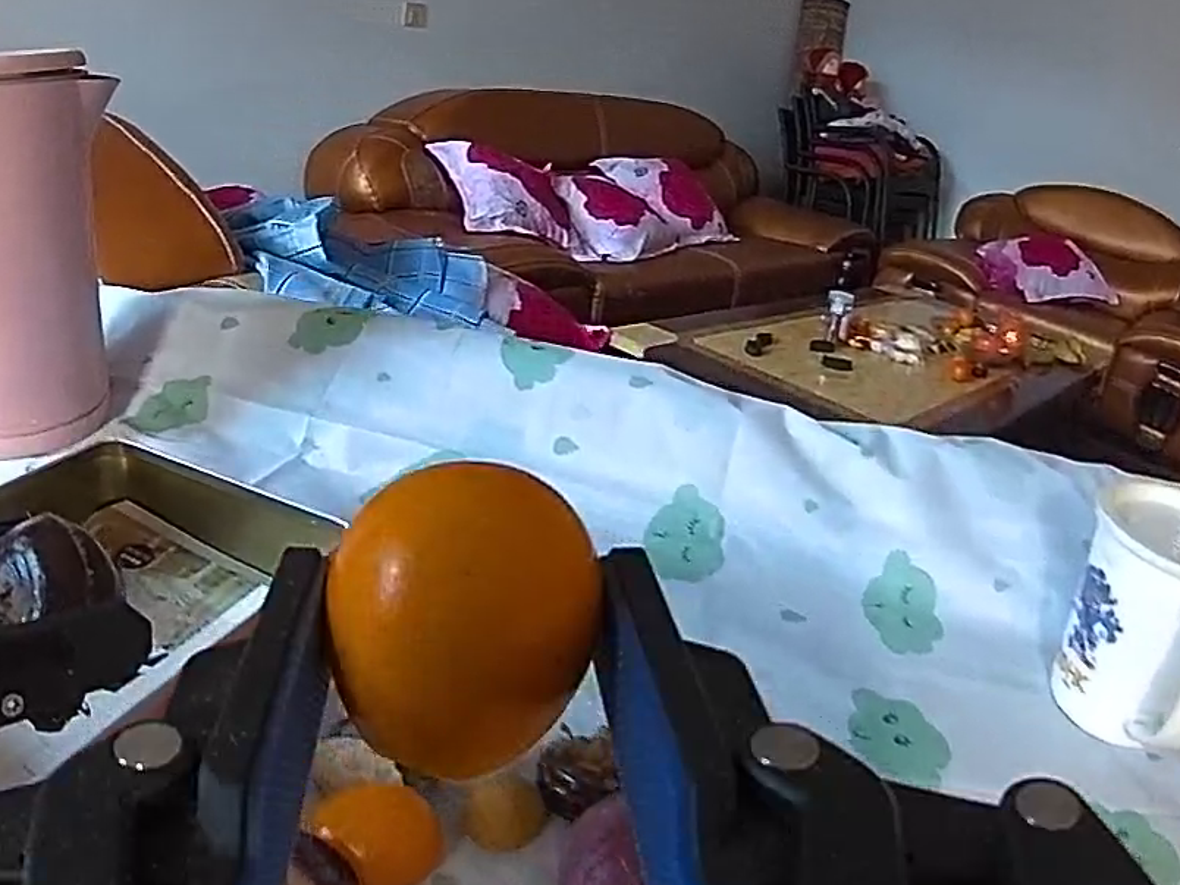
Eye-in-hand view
What's the grasp width for the orange located at <465, 578>?
Answer:
3.3cm
Any idea how far the small yellow fruit located at <499, 810> is from the white cloth located at <319, 420>?
Answer:
31.1cm
nearer the camera? the small yellow fruit located at <499, 810> or the white cloth located at <319, 420>
Answer:
the small yellow fruit
